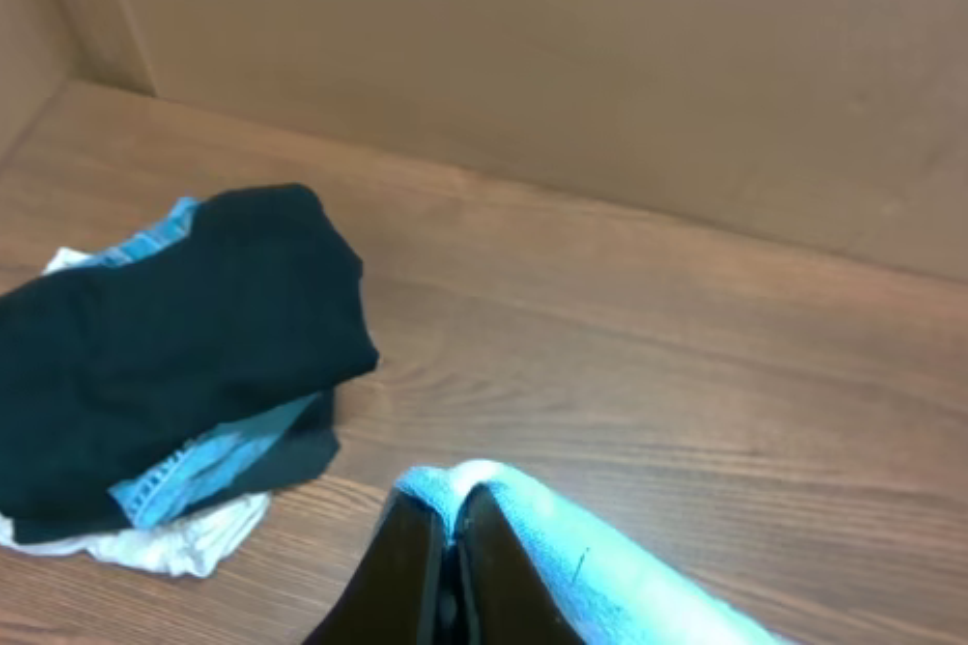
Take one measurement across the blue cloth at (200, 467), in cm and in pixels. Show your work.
Real span: about 16.3 cm
Opposite edges: (124, 513), (313, 401)
Span in the image = sqrt((313 - 124)^2 + (513 - 401)^2) = 220 px
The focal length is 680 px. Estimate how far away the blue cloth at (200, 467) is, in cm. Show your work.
Depth = focal length * real span / span in the image = 680 * 16.3 / 220 = 50.4 cm
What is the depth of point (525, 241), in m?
0.73
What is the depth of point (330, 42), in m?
0.67
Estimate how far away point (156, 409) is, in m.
0.43
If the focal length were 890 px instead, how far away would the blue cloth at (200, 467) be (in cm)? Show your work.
Depth = focal length * real span / span in the image = 890 * 16.3 / 220 = 65.9 cm
